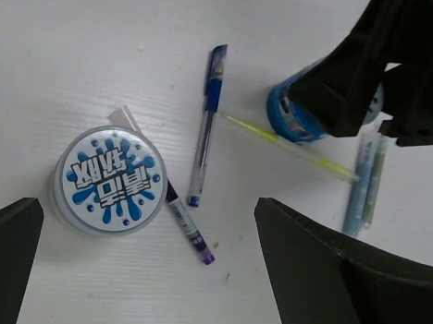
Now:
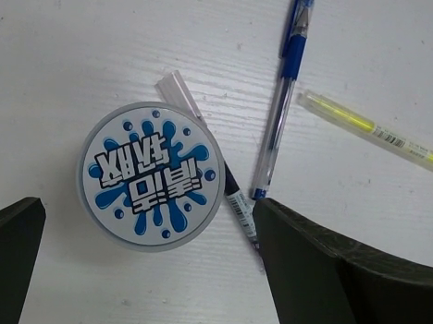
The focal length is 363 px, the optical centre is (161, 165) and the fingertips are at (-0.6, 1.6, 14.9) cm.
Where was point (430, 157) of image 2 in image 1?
[319, 161]
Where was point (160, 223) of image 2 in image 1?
[121, 214]
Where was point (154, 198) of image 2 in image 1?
[116, 195]
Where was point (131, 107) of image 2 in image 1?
[95, 130]
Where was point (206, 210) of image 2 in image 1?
[155, 203]
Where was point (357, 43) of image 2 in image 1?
[260, 83]
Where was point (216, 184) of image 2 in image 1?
[161, 184]
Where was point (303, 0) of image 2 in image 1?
[218, 53]
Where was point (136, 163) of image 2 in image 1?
[101, 170]
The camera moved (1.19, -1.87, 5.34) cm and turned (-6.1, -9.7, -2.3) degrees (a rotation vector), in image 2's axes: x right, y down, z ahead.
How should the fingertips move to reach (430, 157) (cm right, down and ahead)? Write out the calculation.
Match in image 1: (319, 161)
Lens distortion: too large to triangulate
Depth by eye ≈ 25.9 cm
Right of the camera ≈ 19.5 cm
Down from the camera ≈ -0.6 cm
From the fingertips = (right, down, depth) − fingertips = (19.5, -0.6, 25.9) − (-0.6, 1.6, 14.9) = (20.1, -2.2, 11.0) cm
Would the fingertips close on that exact spot? no
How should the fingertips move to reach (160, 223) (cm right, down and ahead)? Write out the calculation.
Match in image 1: (121, 214)
Lens distortion: small
Without the rotation = (121, 214) rotated by (6.1, 9.7, 2.3) degrees = (182, 174)
Parallax in y = 174 − 223 = -49 px
Pixels from centre = 174 − 165 = 9 px
Depth = (focal length × move down − pixels from centre × move ahead) / parallax = (363 × (-1.87) − 9 × 5.34) / (-49) = (-678.81 − 48.06) / (-49) = -726.87 / (-49) = 14.8 cm
Right of the camera = (x − centre x) × depth / focal length = (160 − 161) × 14.8 / 363 = 0.0 cm
Down from the camera = (y − centre y) × depth / focal length = (223 − 165) × 14.8 / 363 = 2.4 cm
From the fingertips = (right, down, depth) − fingertips = (0.0, 2.4, 14.8) − (-0.6, 1.6, 14.9) = (0.6, 0.8, -0.1) cm
Would the fingertips close on that exact spot? yes
